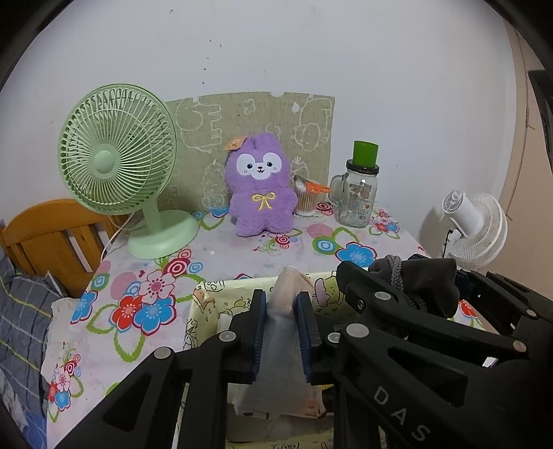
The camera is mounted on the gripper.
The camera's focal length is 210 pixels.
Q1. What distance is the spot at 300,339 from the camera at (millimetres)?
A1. 81 mm.

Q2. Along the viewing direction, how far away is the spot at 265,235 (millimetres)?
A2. 428 mm.

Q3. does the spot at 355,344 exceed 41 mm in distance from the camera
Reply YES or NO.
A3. YES.

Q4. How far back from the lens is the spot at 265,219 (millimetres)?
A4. 407 mm.

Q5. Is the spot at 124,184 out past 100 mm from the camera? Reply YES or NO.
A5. YES.

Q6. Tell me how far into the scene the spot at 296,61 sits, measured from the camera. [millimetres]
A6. 347 mm.

